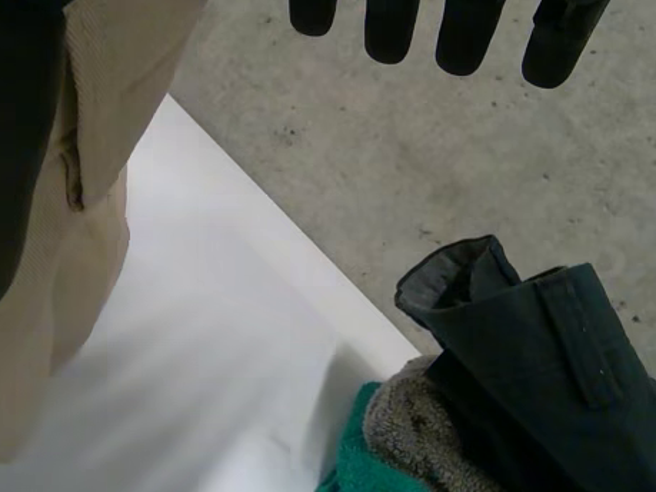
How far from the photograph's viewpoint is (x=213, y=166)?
632 millimetres

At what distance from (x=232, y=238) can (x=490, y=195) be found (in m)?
0.317

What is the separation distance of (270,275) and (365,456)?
0.800 feet

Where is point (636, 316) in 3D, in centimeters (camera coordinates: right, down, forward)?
(34.7, 8.0, 65.7)

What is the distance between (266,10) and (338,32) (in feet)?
0.301

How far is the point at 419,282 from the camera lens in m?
0.399

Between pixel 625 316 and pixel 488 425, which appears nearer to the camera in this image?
pixel 488 425

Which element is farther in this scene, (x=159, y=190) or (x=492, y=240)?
(x=159, y=190)

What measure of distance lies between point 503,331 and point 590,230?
1.510ft

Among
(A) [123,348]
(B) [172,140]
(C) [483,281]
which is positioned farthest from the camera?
(B) [172,140]

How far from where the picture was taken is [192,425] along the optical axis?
28.6 cm

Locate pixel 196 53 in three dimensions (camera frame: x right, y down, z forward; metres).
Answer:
(-0.165, -0.241, 0.699)

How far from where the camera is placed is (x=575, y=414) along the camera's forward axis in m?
0.241

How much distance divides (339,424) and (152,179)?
0.252 meters

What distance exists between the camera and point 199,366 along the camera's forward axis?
32.8 cm

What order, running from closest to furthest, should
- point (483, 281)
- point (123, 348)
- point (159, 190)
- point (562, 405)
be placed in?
point (562, 405) < point (123, 348) < point (483, 281) < point (159, 190)

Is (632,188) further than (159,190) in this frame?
Yes

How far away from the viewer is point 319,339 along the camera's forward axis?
19.40 inches

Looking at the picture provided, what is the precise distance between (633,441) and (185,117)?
58.9 centimetres

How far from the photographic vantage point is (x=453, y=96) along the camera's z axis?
0.652 meters

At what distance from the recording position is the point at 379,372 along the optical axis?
1.791 feet

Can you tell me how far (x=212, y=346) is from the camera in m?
0.354

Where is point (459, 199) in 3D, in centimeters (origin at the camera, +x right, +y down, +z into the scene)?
(15.2, -5.4, 67.1)
